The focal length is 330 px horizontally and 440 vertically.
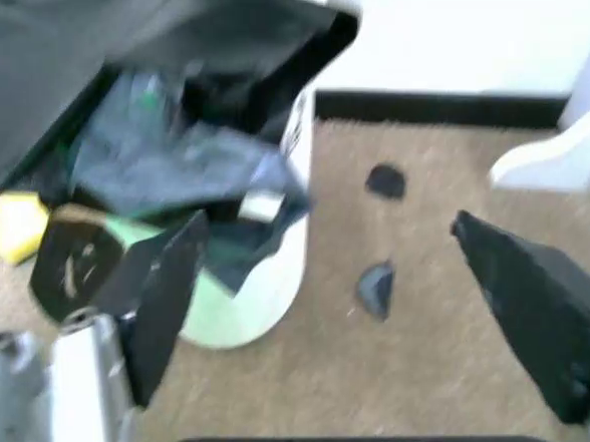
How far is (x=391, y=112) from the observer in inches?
23.65

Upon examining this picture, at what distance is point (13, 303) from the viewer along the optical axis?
45.6 centimetres

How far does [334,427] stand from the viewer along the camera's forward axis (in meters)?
0.349

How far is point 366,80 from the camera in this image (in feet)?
1.867

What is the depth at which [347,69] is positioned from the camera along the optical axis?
1.846 feet

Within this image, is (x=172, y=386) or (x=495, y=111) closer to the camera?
(x=172, y=386)

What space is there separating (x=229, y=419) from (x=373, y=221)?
292mm

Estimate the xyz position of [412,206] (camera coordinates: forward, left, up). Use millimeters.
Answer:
(510, -185, 17)

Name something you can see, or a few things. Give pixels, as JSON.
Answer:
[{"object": "bin wall", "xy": [280, 278]}]

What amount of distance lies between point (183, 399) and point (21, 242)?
326mm

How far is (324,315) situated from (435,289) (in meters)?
0.151

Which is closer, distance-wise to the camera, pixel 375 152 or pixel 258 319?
pixel 258 319

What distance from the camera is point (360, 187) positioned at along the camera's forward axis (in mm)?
542

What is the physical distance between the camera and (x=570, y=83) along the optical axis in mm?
518

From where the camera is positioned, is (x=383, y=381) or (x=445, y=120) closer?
(x=383, y=381)

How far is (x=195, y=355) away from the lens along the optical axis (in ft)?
1.312

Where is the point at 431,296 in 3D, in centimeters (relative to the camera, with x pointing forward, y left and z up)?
(42.8, -18.1, -7.4)

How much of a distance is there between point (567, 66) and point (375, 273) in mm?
397
